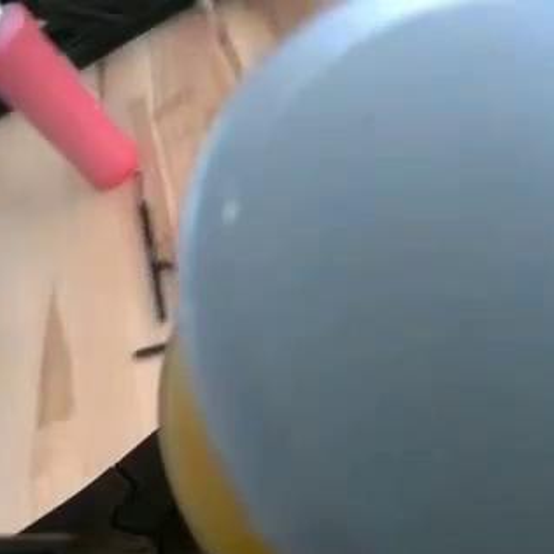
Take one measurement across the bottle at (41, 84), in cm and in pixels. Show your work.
Actual size ≈ 5.0 cm
Edge pixels: (12, 108), (69, 62)
Size in the image = √((69 − 12)² + (108 − 62)²) = 73 px
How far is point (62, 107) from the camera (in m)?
0.39
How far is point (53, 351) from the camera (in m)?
0.41
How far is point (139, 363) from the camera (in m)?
0.37
